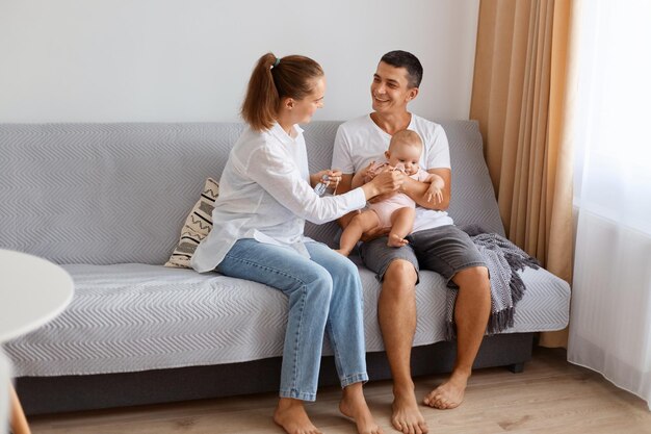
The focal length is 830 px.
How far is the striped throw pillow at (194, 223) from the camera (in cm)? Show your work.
Endpoints: (217, 181), (174, 267)
Actual size ≈ 32.0 cm
Size in the image = √((217 - 174)² + (267 - 181)²) = 96 px
Distance = focal length × actual size / size in the image = 830 × 32.0 / 96 = 276.7 cm
